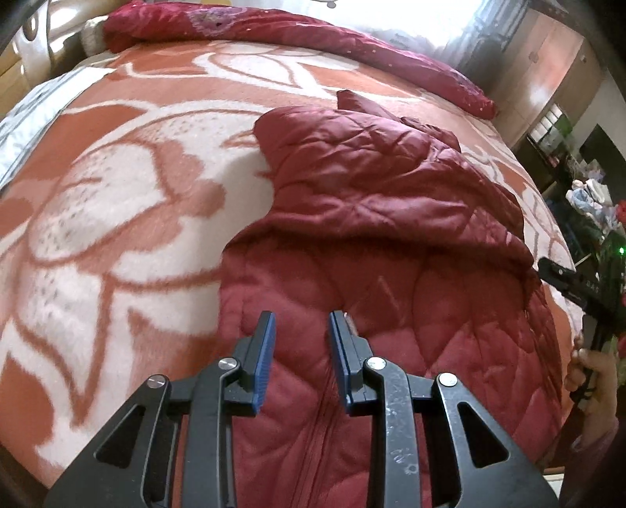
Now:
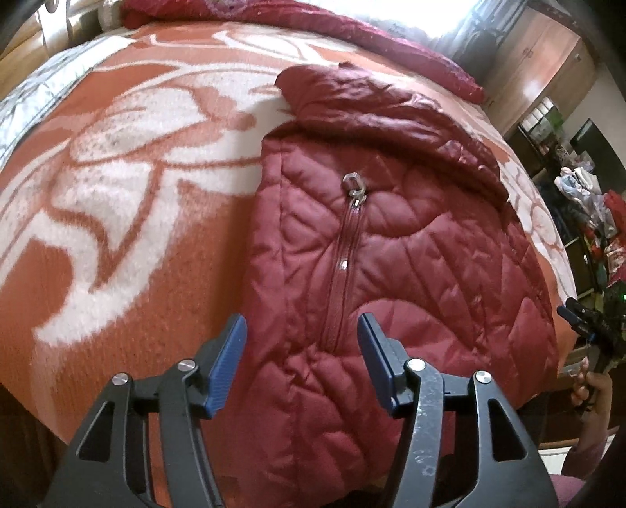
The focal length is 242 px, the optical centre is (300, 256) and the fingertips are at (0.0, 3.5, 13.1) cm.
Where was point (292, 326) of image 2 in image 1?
out of view
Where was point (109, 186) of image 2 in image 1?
[63, 310]
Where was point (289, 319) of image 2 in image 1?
out of view
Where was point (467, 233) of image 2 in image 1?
[483, 346]
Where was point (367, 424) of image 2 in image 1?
out of view
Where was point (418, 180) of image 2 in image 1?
[432, 288]
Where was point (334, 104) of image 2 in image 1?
[324, 184]
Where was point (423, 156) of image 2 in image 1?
[442, 246]
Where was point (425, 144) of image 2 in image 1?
[447, 234]
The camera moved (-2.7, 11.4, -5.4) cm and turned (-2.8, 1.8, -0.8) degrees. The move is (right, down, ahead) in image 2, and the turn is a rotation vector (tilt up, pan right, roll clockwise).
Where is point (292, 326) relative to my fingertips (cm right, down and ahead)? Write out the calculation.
In image 1: out of view, so can't triangulate
Depth ~ 13.7 cm
Right of the camera = (x - centre x) * depth / focal length = (292 - 300) * 13.7 / 242 = -0.5 cm
Down from the camera = (y - centre y) * depth / focal length = (326 - 256) * 13.7 / 242 = 4.0 cm
Offset = (right, down, depth) - fingertips = (-0.5, 4.0, 13.7) - (0.0, 3.5, 13.1) = (-0.5, 0.5, 0.6) cm
Between the fingers? yes
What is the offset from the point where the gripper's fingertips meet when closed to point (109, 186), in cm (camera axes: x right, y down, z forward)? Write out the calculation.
In image 1: (63, 310)
Lens distortion: too large to triangulate
Depth ~ 18.9 cm
Right of the camera ~ -20.3 cm
Down from the camera ~ -7.5 cm
Offset = (right, down, depth) - fingertips = (-20.3, -7.5, 18.9) - (0.0, 3.5, 13.1) = (-20.3, -11.0, 5.8) cm
Between the fingers? no
